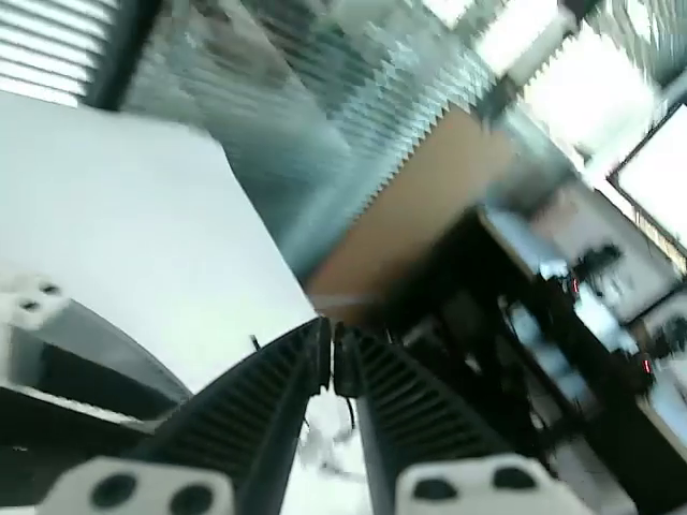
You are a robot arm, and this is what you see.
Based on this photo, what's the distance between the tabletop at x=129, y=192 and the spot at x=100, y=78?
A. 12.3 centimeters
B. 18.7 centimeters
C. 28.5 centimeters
B
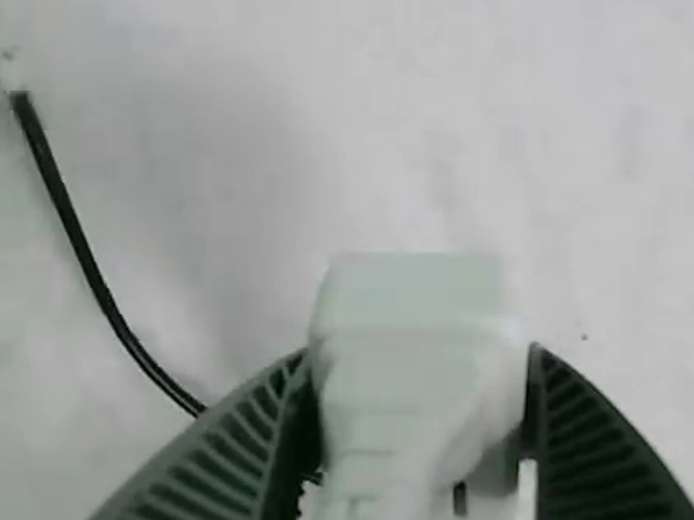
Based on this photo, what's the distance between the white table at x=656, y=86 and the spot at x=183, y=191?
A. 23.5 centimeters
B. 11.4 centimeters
B
